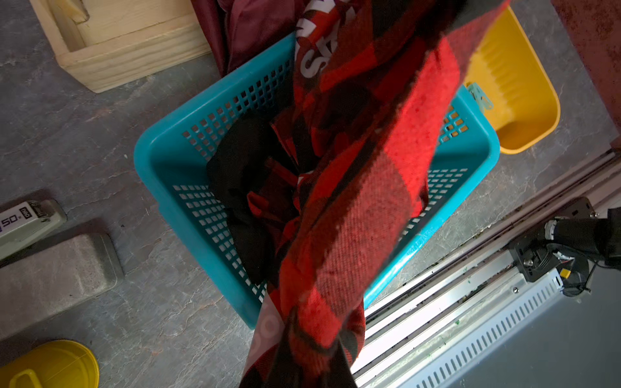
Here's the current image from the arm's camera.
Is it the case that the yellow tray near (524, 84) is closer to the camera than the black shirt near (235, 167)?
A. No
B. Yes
A
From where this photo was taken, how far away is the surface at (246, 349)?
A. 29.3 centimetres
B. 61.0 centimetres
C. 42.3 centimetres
A
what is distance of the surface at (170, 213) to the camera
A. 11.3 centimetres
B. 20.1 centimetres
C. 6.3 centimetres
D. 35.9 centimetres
B
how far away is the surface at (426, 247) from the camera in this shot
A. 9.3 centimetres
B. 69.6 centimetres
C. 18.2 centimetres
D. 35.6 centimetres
D
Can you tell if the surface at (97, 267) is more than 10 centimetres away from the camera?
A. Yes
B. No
A
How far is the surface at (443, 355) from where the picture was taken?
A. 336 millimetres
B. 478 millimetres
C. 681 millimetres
A
